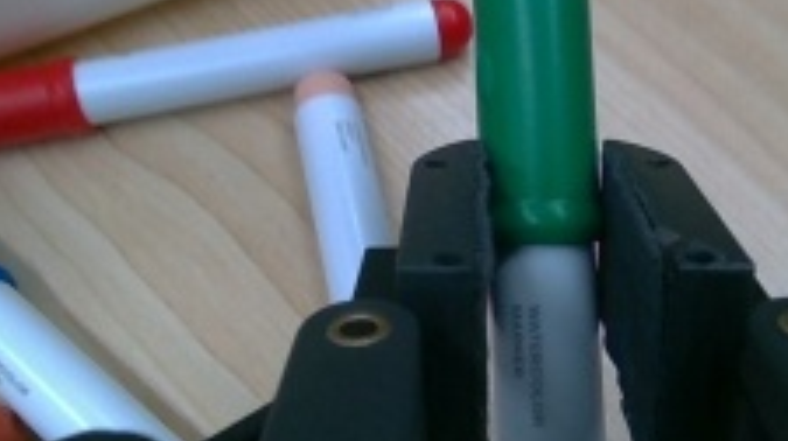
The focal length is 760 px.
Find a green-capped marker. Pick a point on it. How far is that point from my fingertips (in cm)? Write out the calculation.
Where the fingertips would meet: pixel (538, 195), depth ~ 11.2 cm
Green-capped marker: pixel (537, 92), depth ~ 10.0 cm
Ahead = object depth - fingertip depth = 10.0 - 11.2 = -1.2 cm
Right of the fingertips ~ -0.1 cm
Down from the fingertips ~ -1.4 cm
Total distance = sqrt(ahead**2 + right**2 + down**2) = sqrt((-1.2)**2 + (-0.1)**2 + (-1.4)**2) = 1.8 cm
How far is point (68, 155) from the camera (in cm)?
17.2
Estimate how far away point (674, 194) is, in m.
0.09
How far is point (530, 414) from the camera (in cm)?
9.4
